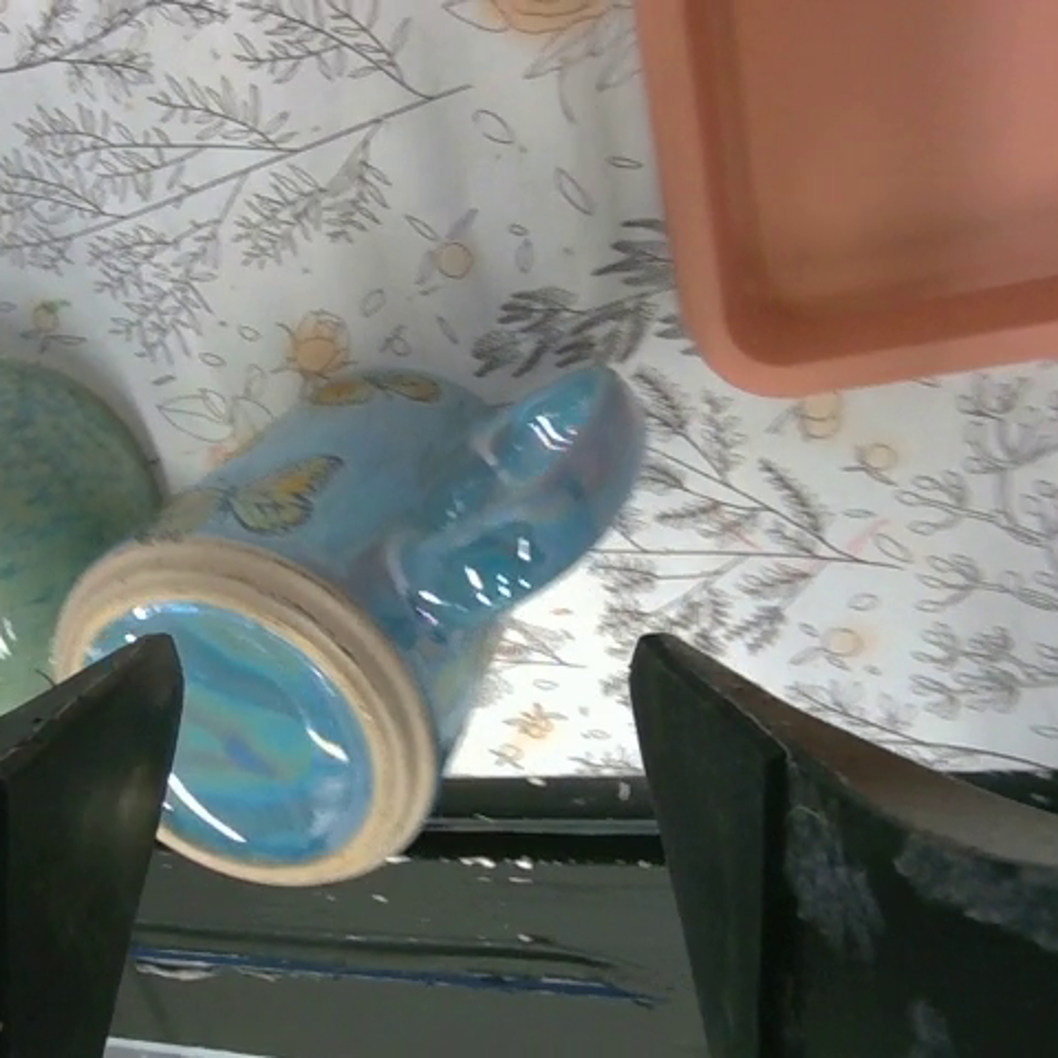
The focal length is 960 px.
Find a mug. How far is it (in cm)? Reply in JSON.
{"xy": [333, 571], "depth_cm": 17.3}
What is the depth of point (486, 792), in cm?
32.8
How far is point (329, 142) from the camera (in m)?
0.244
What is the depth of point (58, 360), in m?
0.300
